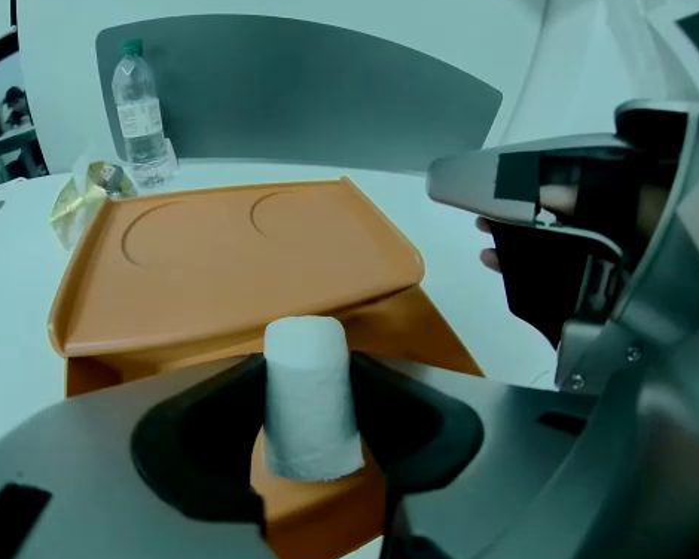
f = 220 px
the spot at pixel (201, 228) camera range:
5.8 inches
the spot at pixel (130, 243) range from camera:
4.7 inches
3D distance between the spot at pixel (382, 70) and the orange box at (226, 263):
16.5 inches
